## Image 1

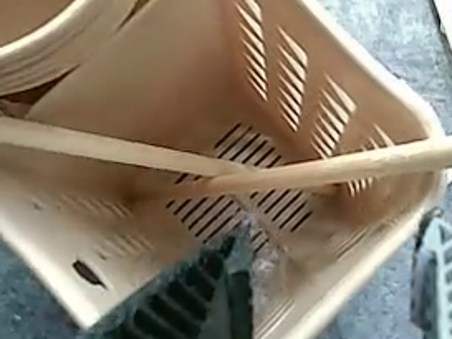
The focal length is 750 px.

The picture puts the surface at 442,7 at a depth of 291 mm.
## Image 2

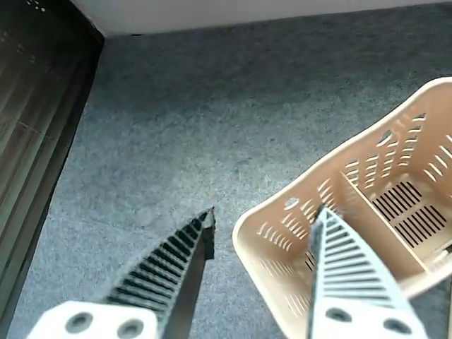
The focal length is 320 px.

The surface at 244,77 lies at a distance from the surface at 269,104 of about 57 mm.
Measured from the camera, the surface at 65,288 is 399 mm away.
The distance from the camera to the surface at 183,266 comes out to 100 mm.
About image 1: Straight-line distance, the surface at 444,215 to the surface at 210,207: 91 mm.
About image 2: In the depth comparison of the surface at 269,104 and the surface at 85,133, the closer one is the surface at 269,104.
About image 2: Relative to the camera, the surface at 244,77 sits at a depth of 410 mm.
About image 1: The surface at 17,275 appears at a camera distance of 300 mm.
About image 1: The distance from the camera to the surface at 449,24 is 288 mm.
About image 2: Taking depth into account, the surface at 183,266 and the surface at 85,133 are 434 mm apart.
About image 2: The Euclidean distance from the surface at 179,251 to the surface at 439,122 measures 204 mm.
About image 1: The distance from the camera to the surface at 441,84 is 294 mm.
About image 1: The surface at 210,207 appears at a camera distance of 284 mm.
